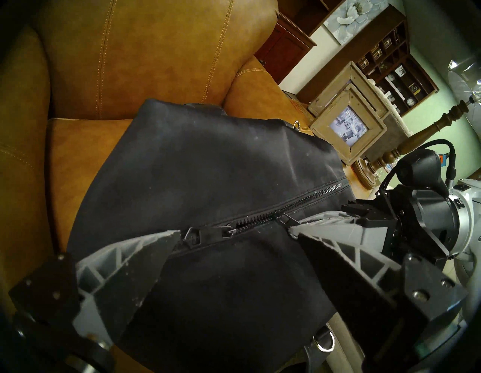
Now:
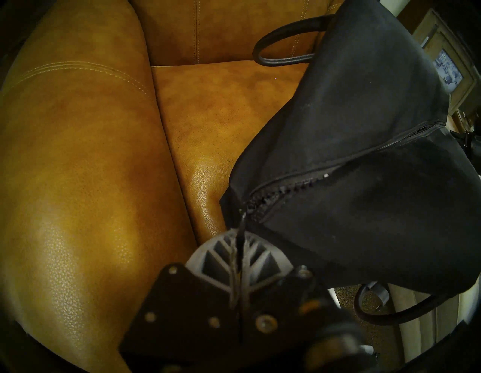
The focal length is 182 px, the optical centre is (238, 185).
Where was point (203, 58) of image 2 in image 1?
[106, 115]
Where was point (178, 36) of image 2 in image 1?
[82, 93]
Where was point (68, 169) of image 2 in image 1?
out of view
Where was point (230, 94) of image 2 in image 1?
hidden
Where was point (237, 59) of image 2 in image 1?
hidden
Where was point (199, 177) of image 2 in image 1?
hidden
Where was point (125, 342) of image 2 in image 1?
on the gripper
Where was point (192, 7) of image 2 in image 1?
[97, 68]
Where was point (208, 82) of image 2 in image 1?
[102, 143]
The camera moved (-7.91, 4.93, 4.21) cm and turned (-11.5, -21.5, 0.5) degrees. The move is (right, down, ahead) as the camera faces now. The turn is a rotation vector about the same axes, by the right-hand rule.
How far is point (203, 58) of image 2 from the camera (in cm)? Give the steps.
In image 1: (106, 115)
Lens distortion: too large to triangulate
Estimated depth: about 40.7 cm
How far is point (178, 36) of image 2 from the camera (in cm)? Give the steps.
In image 1: (82, 93)
Lens distortion: too large to triangulate
Estimated depth: about 35.0 cm
